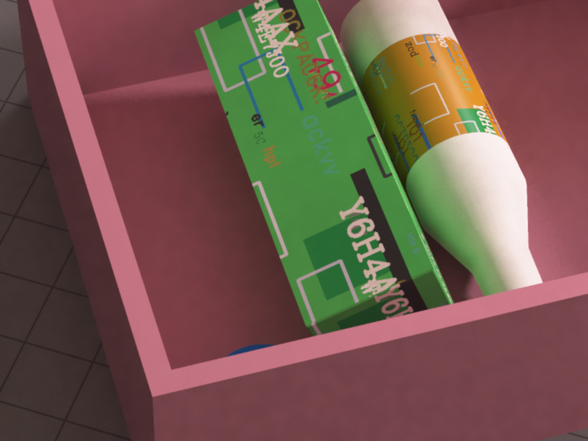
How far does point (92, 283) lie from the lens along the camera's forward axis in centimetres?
102.1

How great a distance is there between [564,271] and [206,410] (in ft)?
0.856

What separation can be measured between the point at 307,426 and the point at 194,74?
0.965 ft

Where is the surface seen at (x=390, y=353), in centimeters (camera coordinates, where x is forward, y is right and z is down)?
(90.7, 4.4, 6.0)

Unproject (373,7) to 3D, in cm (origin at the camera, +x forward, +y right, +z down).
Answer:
(111.6, 4.4, -11.8)

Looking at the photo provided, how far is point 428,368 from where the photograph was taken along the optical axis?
92.7 centimetres

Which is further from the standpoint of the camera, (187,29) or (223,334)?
(187,29)

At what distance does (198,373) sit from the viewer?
88.5 centimetres

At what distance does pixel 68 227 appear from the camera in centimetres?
108.2

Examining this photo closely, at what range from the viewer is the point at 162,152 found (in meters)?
1.120

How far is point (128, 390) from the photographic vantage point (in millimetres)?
968

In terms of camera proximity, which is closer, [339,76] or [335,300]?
[335,300]

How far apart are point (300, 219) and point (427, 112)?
0.114m

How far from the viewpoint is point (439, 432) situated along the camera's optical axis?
0.974m

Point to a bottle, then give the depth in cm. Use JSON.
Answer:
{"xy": [442, 137], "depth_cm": 105.4}

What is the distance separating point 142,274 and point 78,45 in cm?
14.0

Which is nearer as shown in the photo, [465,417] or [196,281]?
[465,417]

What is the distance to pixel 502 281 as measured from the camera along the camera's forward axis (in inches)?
39.98
